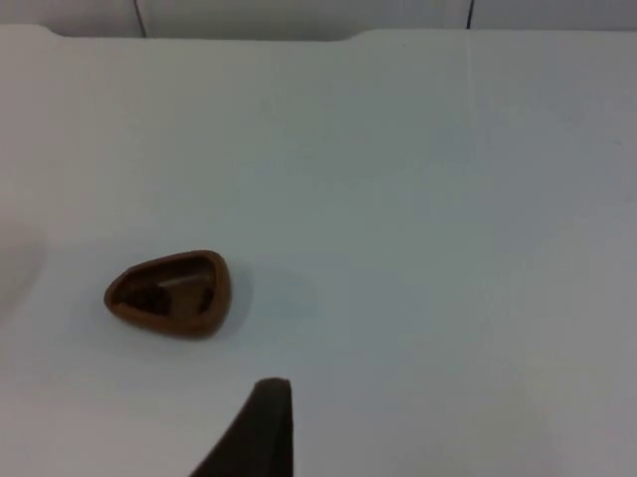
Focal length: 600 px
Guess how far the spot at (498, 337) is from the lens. It's roughly 44.8 cm from the lens.
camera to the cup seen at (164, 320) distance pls I'd say 45.1 cm.
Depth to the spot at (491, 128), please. 60.2 cm, roughly.
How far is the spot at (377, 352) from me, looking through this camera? Roughly 44.5 cm.
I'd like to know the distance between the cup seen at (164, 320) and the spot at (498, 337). They're about 24.6 cm apart.
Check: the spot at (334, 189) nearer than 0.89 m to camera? yep
